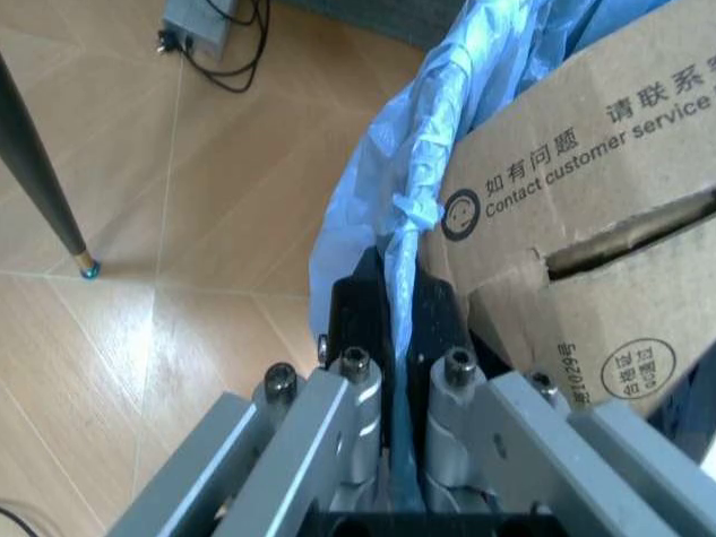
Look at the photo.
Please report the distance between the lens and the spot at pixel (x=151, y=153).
0.821 m
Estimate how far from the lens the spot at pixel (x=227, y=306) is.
0.812 m
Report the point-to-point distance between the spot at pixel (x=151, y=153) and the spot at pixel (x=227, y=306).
0.312 m
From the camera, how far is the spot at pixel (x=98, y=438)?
0.699 m
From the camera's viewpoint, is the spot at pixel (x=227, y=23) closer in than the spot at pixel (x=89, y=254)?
nope
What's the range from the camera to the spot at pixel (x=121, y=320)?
0.745 m
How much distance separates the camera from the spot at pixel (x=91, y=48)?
0.824 m
